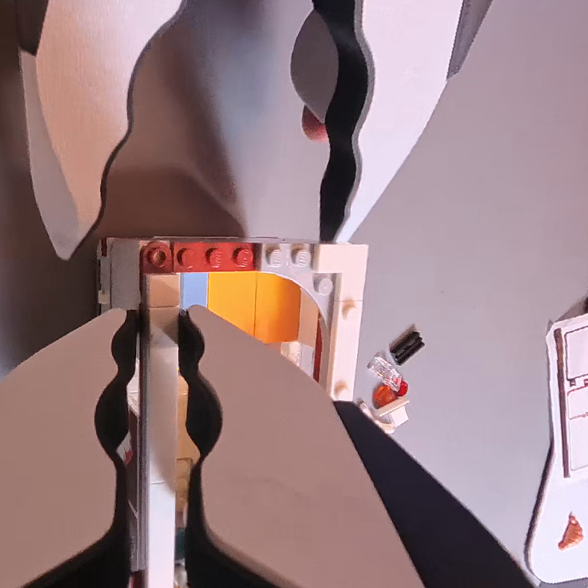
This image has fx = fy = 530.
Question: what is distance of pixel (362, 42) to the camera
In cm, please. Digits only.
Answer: 14.1

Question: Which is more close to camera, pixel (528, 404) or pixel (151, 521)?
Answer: pixel (151, 521)

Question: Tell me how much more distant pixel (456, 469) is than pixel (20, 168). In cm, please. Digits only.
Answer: 13.6

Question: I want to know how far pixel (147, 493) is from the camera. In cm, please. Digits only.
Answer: 13.8

